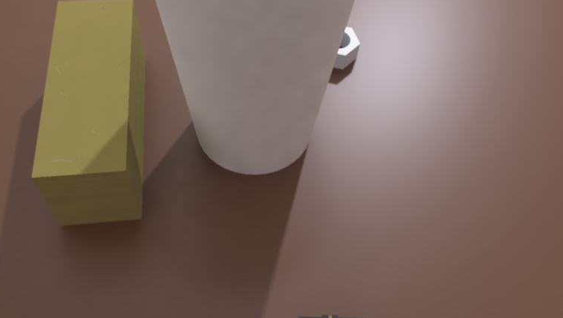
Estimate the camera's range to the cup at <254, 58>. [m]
0.175 m
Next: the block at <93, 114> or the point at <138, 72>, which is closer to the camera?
the block at <93, 114>
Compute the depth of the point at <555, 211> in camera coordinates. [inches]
9.5 in
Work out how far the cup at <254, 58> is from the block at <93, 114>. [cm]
7.5 cm
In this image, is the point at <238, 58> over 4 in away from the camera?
yes
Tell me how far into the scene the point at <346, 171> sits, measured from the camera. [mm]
248 mm
